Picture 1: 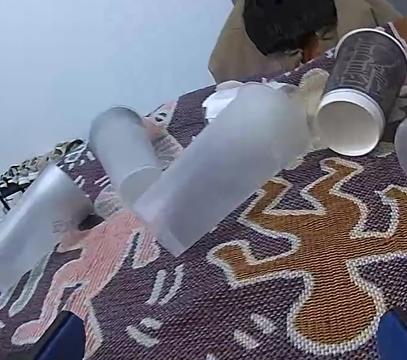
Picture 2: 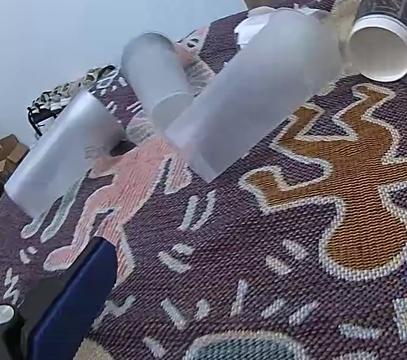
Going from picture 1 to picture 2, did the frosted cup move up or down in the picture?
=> up
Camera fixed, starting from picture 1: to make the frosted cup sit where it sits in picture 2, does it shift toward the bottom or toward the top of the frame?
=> toward the top
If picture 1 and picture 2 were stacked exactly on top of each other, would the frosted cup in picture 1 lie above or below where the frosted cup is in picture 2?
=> below
